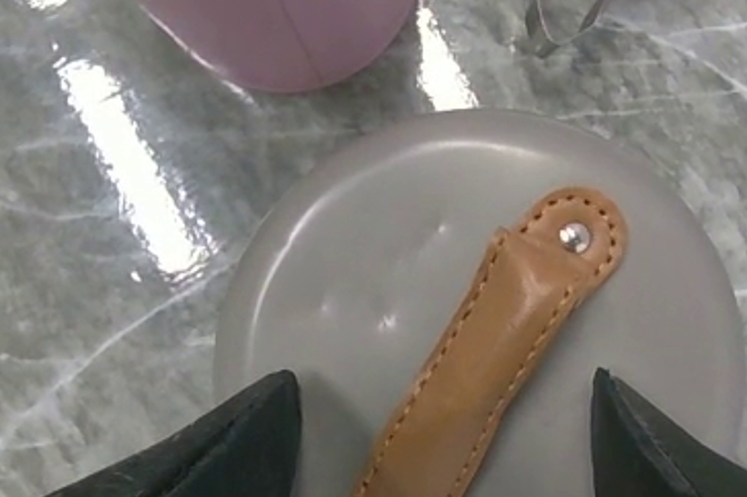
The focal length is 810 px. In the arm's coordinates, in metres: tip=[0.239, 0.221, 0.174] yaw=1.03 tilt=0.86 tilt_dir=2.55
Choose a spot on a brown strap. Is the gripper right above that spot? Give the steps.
Brown strap: at (542, 268)
Going straight down, the gripper lands at: (440, 393)
Offset right in the image ≈ 0.018 m
Offset up in the image ≈ 0.022 m
Image right, in the arm's axes = (cos(yaw), sin(yaw)) = (cos(1.03), sin(1.03)) = (0.515, 0.857)
Image up, in the arm's axes = (-sin(yaw), cos(yaw)) = (-0.857, 0.515)
Move = offset right × image right + offset up × image up = 0.018 × (0.515, 0.857) + 0.022 × (-0.857, 0.515) = (-0.010, 0.027) m
Target = tip + move = (0.239, 0.221) + (-0.010, 0.027) = (0.229, 0.248) m
Length of the move = √((-0.010)² + 0.027²) = 0.029 m
Lined up (within 0.02 m)? 0.029 ≥ 0.02, so no
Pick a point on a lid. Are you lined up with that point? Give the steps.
Lid: at (356, 276)
Going straight down, the gripper lands at: (440, 393)
Offset right in the image ≈ -0.016 m
Offset up in the image ≈ 0.021 m
Image right, in the arm's axes = (cos(yaw), sin(yaw)) = (cos(1.03), sin(1.03)) = (0.515, 0.857)
Image up, in the arm's axes = (-sin(yaw), cos(yaw)) = (-0.857, 0.515)
Move = offset right × image right + offset up × image up = -0.016 × (0.515, 0.857) + 0.021 × (-0.857, 0.515) = (-0.026, -0.003) m
Target = tip + move = (0.239, 0.221) + (-0.026, -0.003) = (0.213, 0.218) m
Length of the move = √((-0.026)² + (-0.003)²) = 0.026 m
Lined up (within 0.02 m)? 0.026 ≥ 0.02, so no
